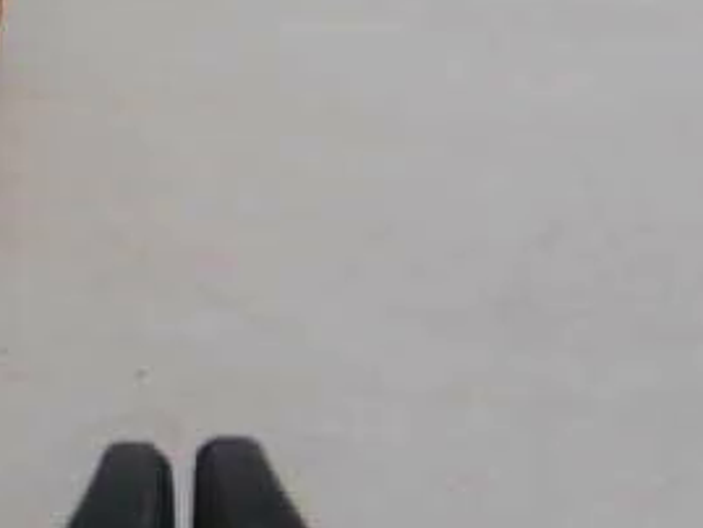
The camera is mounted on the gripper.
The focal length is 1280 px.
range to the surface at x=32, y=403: 33.9cm.
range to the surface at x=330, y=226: 41.8cm.
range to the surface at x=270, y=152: 44.4cm.
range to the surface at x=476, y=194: 44.5cm.
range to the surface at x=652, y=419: 38.0cm.
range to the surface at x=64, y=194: 40.8cm.
